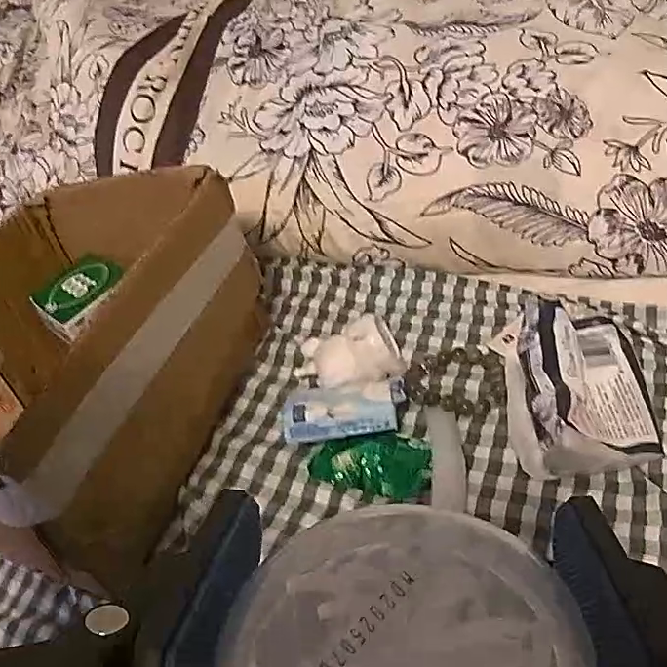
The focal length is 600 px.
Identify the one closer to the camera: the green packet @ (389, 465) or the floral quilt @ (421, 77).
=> green packet
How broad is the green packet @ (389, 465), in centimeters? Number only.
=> 3.6
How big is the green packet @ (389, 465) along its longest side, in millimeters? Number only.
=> 71
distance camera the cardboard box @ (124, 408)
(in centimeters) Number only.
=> 30.6
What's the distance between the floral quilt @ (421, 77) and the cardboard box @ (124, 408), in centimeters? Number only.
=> 36.5
